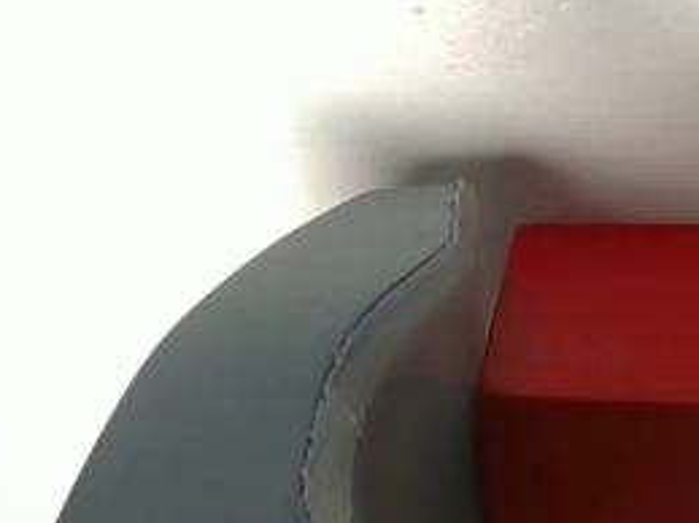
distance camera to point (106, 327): 17.9 centimetres.
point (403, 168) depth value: 14.8 centimetres.
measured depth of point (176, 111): 15.3 centimetres.
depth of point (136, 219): 16.5 centimetres.
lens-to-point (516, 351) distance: 11.8 centimetres.
